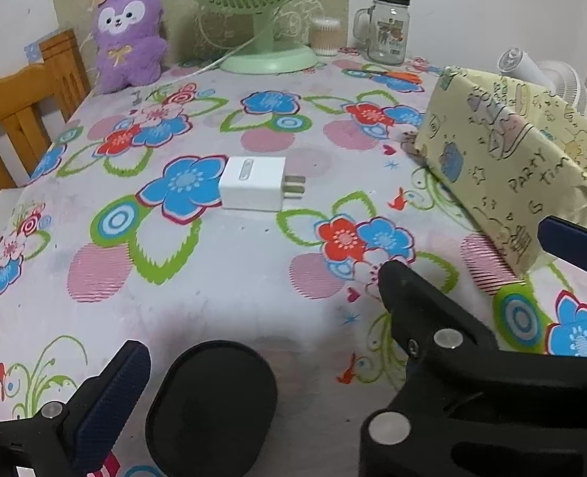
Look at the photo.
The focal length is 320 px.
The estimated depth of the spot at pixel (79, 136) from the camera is 34.3 cm.
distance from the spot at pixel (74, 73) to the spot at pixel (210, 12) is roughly 29.3 cm
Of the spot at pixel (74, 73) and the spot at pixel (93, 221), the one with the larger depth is the spot at pixel (74, 73).
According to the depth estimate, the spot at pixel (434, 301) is 8.0 cm from the camera.
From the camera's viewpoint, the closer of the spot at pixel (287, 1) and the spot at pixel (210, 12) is the spot at pixel (287, 1).
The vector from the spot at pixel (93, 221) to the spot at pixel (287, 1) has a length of 39.2 cm.
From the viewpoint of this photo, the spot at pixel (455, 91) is 20.6 cm away.
